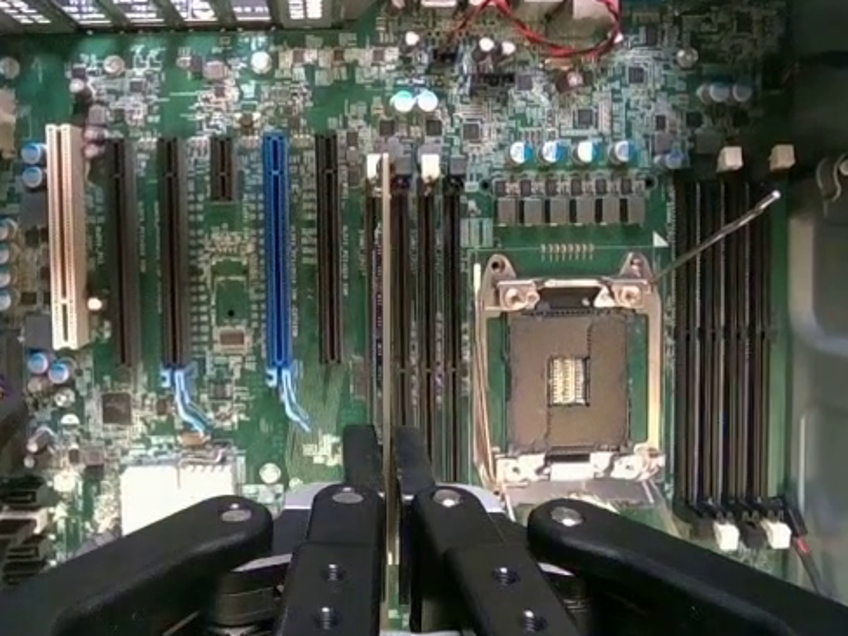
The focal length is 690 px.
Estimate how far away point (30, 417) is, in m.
0.27
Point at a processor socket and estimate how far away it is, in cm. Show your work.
Pixel: (568, 377)
Edge pixels: (569, 278), (577, 478)
Size in pixels = sqrt((577 - 569)**2 + (478 - 278)**2) = 200 px
Physical size ~ 8.0 cm
Distance from the camera = focal length * physical size / size in pixels = 690 * 8.0 / 200 = 27.6 cm
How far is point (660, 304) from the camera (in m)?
0.27
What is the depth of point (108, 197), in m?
0.26
